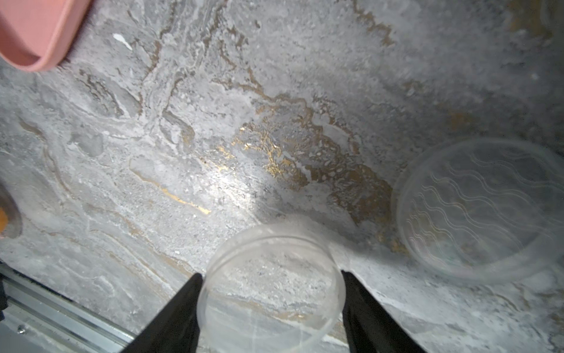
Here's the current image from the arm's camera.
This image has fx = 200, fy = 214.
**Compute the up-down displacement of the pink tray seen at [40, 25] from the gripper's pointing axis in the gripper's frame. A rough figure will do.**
112mm up

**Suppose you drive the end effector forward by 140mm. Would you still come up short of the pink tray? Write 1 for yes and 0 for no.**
0

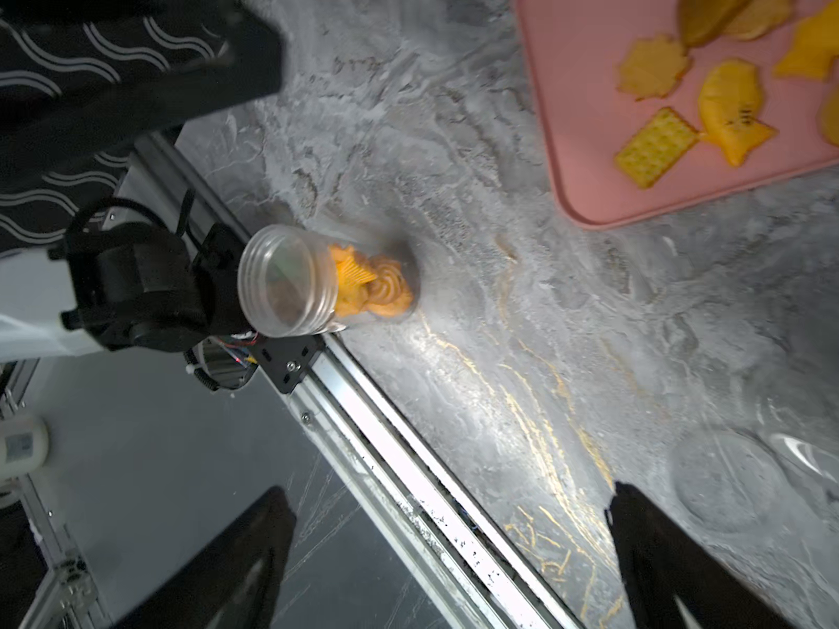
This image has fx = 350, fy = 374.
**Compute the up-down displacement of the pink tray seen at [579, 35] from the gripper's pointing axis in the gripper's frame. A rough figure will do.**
142mm up

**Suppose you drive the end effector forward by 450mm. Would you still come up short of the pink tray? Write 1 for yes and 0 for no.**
0

